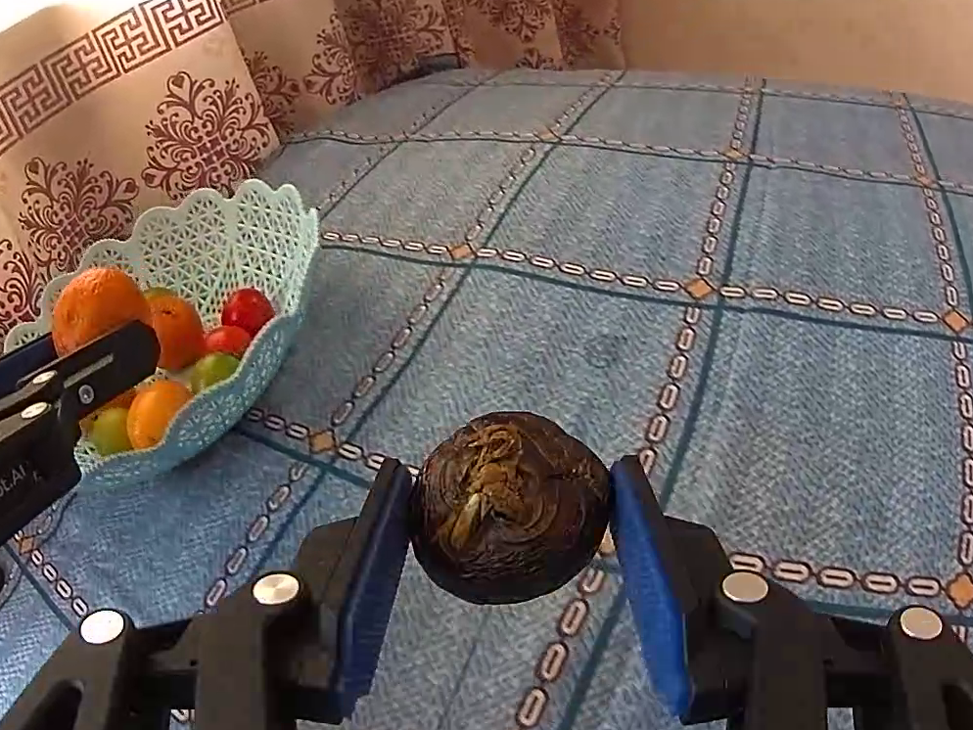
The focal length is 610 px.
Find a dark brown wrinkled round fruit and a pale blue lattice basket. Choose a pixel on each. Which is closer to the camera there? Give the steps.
Dark brown wrinkled round fruit: at (513, 497), depth ≈ 10.8 cm
Pale blue lattice basket: at (208, 246), depth ≈ 34.4 cm
Depths: 10.8 < 34.4
Closer to the camera: dark brown wrinkled round fruit
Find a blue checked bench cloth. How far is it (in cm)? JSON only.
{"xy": [964, 360], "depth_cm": 20.7}
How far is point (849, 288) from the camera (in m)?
0.253
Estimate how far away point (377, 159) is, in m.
0.432
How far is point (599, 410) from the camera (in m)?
0.237
